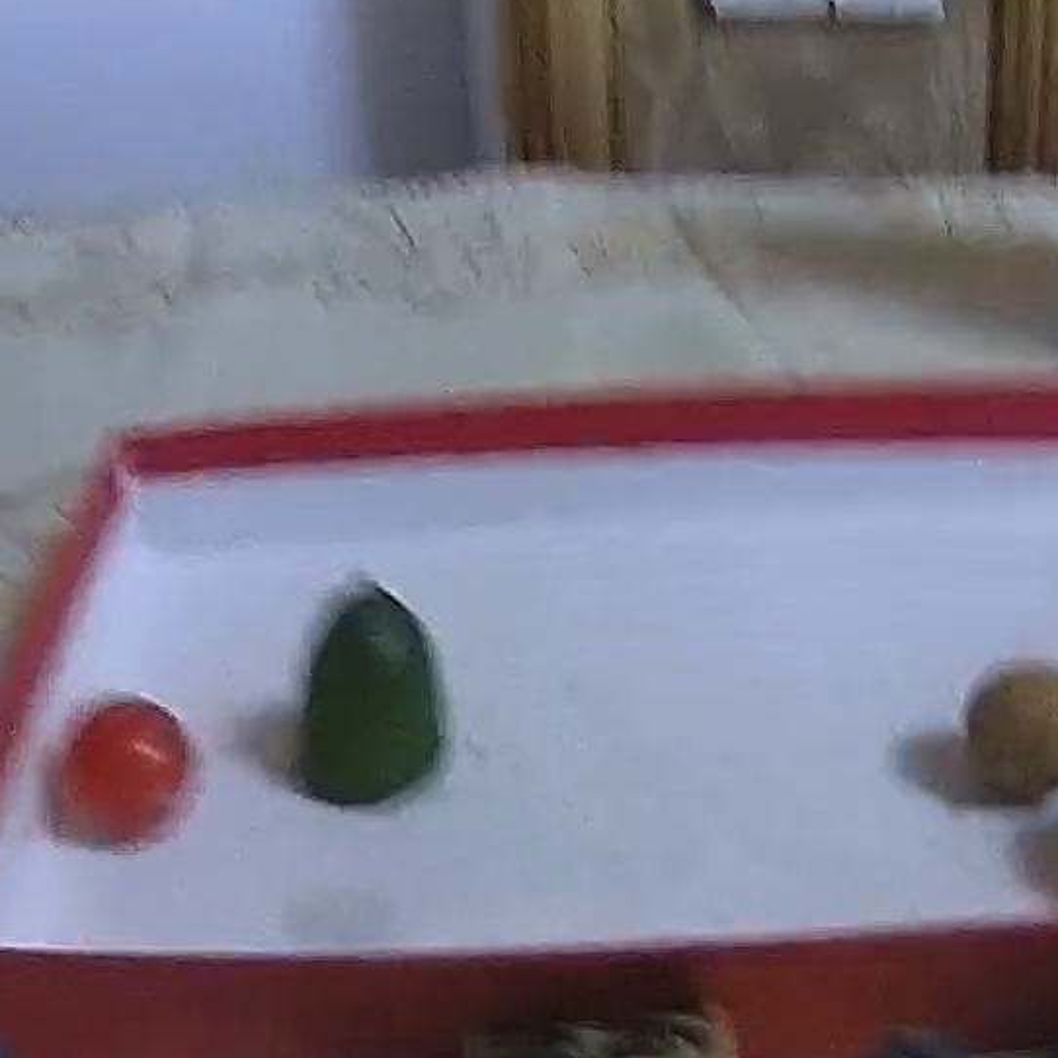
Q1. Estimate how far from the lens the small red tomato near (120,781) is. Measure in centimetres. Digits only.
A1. 26

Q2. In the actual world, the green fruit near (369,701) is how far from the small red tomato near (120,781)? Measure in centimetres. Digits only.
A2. 5

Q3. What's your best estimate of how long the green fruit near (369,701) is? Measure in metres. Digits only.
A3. 0.04

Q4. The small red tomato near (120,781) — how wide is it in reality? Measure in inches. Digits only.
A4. 1

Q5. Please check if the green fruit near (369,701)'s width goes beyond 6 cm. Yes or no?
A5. no

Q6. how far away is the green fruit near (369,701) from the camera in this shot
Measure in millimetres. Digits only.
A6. 269

